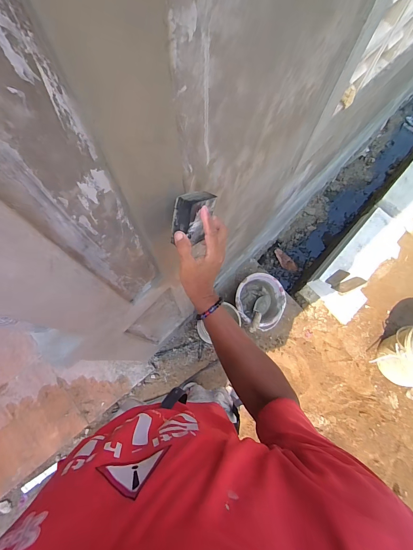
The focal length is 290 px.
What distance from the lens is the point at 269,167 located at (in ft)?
2.527

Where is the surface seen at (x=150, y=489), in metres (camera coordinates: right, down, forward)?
(-0.046, 0.178, 0.237)

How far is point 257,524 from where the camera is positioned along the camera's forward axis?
20.8cm

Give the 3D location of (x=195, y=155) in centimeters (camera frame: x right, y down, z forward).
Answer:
(-1.7, -18.5, 44.1)

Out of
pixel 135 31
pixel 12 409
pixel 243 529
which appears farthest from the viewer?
pixel 12 409

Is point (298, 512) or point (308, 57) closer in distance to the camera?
point (298, 512)

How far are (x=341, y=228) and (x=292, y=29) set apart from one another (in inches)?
68.44

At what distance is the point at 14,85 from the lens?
0.198 meters

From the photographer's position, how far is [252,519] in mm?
211

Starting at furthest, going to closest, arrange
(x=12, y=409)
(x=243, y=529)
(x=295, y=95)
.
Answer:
(x=12, y=409) > (x=295, y=95) > (x=243, y=529)

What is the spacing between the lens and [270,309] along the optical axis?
1381 mm

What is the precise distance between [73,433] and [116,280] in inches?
40.74

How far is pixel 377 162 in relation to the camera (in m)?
2.100

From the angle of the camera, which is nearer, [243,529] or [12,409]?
[243,529]

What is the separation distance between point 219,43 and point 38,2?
20.9 centimetres

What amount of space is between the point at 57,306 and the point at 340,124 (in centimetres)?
104.7

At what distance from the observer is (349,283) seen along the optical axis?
1.382m

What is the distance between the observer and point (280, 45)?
41.1 cm

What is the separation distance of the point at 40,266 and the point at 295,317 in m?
1.333

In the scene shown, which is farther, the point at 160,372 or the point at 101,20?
the point at 160,372

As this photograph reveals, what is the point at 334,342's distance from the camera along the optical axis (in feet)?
4.822

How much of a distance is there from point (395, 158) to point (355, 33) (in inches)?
76.32

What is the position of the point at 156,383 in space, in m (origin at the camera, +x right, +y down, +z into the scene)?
(-0.227, 0.494, 1.299)
